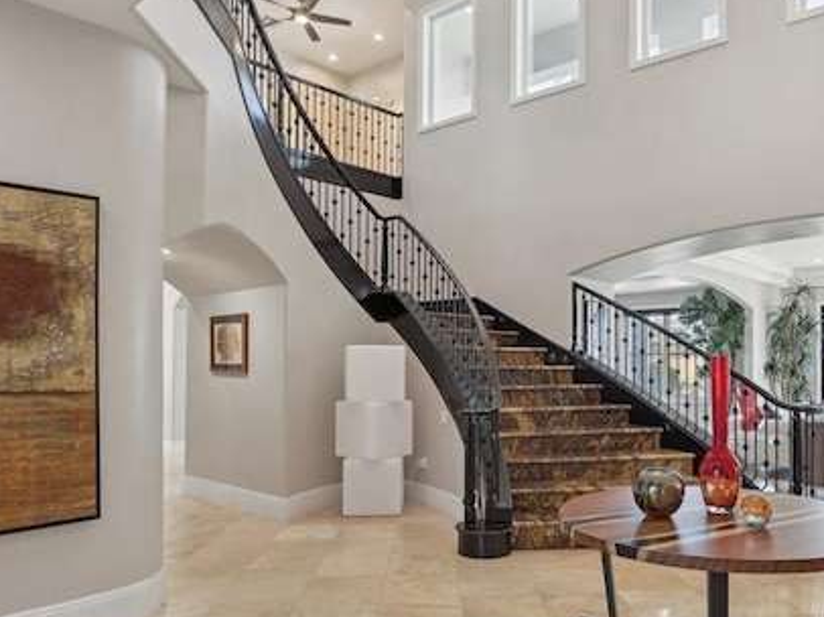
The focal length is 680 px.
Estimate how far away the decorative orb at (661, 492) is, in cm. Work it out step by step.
Edges: (631, 491), (685, 491)
Actual span ≈ 19.7 cm
Span in pixels = 685 − 631 = 54 px
Depth = focal length × actual span ÷ span in pixels = 680 × 19.7 ÷ 54 = 248.1 cm
